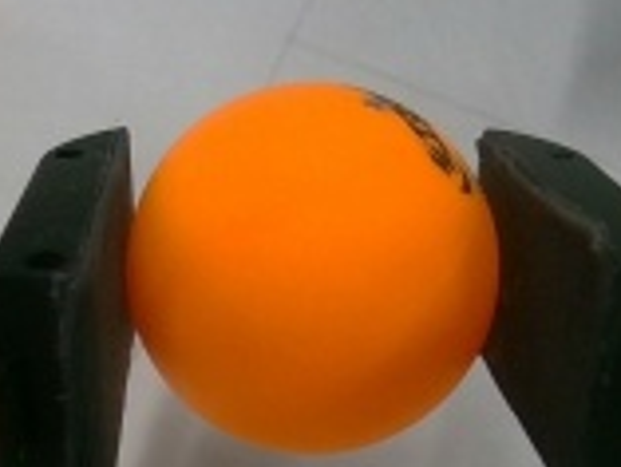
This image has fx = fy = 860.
Operator: Give me the range from the camera to the spot at pixel (x=385, y=409). Reply in plain English.
Robot: Depth: 7.8 cm.
Operator: Would you say the spot at pixel (x=302, y=164) or the spot at pixel (x=433, y=93) is farther from the camera? Reply in plain English.
Robot: The spot at pixel (x=433, y=93), by depth.
Operator: How far is the spot at pixel (x=302, y=164) located from the orange ball near (x=314, y=267)? Reply in plain English.
Robot: 0.9 cm or so.
Operator: depth from camera for the orange ball near (x=314, y=267)
Reply in plain English.
Robot: The camera is 7.0 cm from the orange ball near (x=314, y=267).
Operator: Could you estimate how far the spot at pixel (x=539, y=417) is from the camera? Reply in plain English.
Robot: About 8.9 cm.
